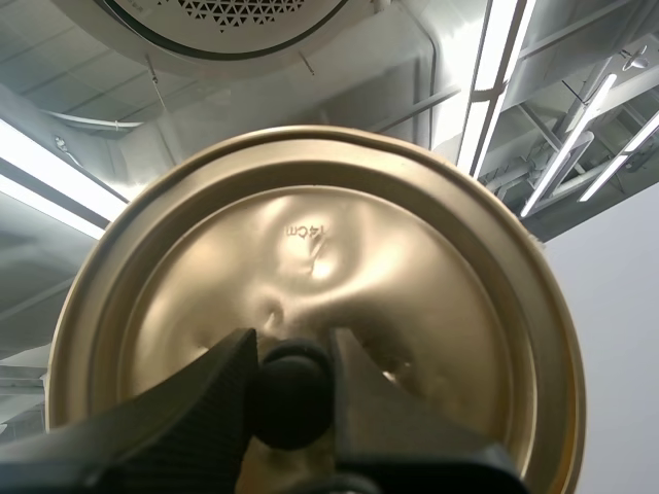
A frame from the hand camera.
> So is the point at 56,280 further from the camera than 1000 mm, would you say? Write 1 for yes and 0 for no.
1
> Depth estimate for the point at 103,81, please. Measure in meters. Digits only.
1.479
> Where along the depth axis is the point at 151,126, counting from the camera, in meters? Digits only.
1.711
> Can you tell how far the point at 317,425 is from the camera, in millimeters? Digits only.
115
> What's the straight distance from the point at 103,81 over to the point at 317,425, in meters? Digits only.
1.747
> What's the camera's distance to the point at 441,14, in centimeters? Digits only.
170.9
